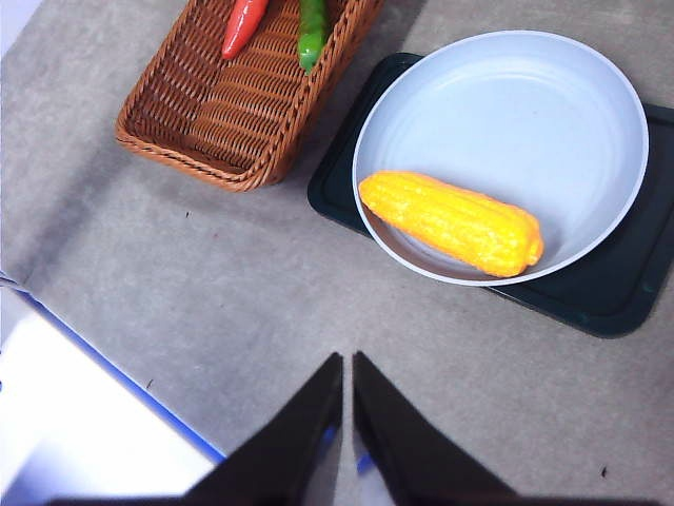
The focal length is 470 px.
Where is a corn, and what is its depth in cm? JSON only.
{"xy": [486, 232], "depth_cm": 29.1}
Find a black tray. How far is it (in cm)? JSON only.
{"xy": [605, 294], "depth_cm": 30.0}
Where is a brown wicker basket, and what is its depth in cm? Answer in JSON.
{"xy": [225, 121], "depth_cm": 46.5}
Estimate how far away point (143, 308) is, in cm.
43.7
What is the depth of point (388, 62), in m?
0.423
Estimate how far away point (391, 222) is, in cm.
33.7
